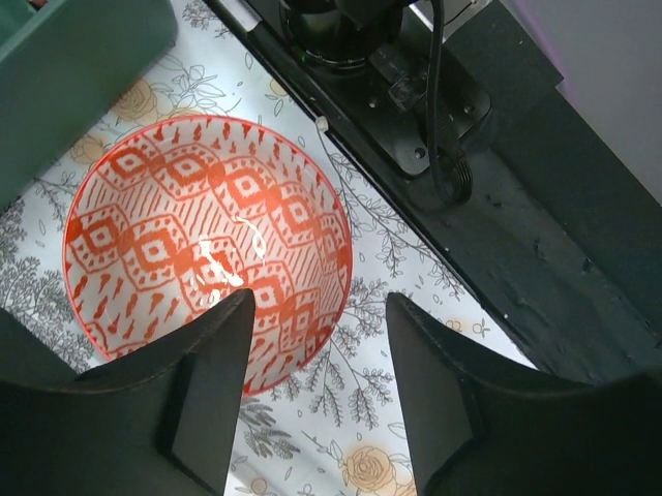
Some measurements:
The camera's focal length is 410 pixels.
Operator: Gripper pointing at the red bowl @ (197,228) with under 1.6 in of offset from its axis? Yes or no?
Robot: No
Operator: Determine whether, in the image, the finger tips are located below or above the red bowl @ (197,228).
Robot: Below
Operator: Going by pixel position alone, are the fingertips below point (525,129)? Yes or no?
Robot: Yes
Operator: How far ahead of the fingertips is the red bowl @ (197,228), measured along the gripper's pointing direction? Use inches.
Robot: 2.3
